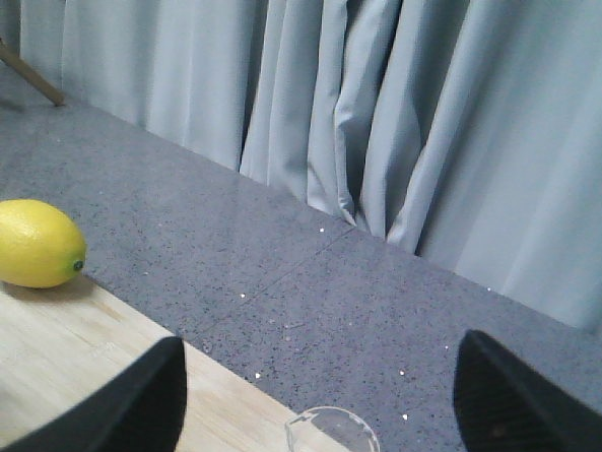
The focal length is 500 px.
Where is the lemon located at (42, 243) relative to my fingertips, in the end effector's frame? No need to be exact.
Shift 21 centimetres to the left, 6 centimetres down and 25 centimetres forward.
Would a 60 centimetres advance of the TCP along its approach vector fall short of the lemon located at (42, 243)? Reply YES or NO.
NO
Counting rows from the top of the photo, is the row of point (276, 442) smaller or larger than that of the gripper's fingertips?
The row number is larger for point (276, 442).
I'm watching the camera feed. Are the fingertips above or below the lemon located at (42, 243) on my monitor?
In the image, the fingertips are below the lemon located at (42, 243).
